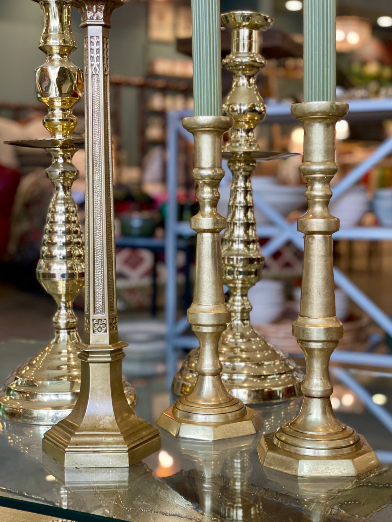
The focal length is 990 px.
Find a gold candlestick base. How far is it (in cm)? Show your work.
Position in the image: (209, 303)
Edge pixels: (206, 116), (209, 439)
Apparent span = sqrt((209 - 206)^2 + (439 - 116)^2) = 323 px
Physical span ≈ 23.9 cm
Distance from the camera = focal length * physical span / apparent span = 990 * 23.9 / 323 = 73.3 cm
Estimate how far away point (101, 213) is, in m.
0.694
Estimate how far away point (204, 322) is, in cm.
71.9
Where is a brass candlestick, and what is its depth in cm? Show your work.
Position in the image: (241, 236)
Edge pixels: (241, 11), (247, 402)
Apparent span = sqrt((247 - 241)^2 + (402 - 11)^2) = 391 px
Physical span ≈ 34.7 cm
Distance from the camera = focal length * physical span / apparent span = 990 * 34.7 / 391 = 87.9 cm
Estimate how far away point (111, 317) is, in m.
0.705
